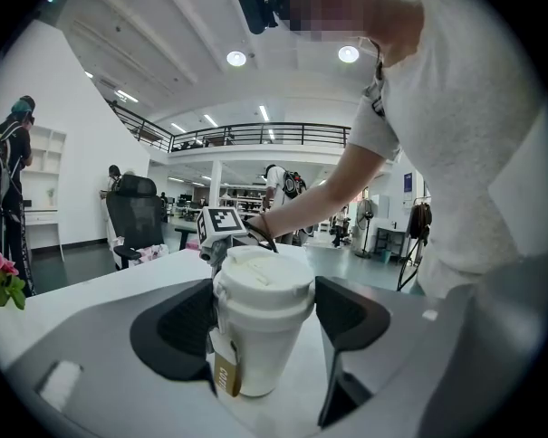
[request] Work out how far the cup near <258, 326> is from the camera's viewpoint. Give it in centimetres. Roughly is fine. Write numbers in words.
[reply] seven centimetres
[request] Estimate the real-world distance between the cup near <258, 326> and the spot at pixel <220, 230>. Give it in centimetres. Roughly is fine. Write numbers in words.
[reply] sixteen centimetres
[request] The spot at pixel <278, 307> or the spot at pixel <299, 93>, which one's closer?
[reply] the spot at pixel <278, 307>
[request] Find the real distance, not the image one, between the spot at pixel <289, 279> and the spot at pixel <322, 281>. Give it in centimetres. Roughly is fine. Write numbers in words.
[reply] two centimetres
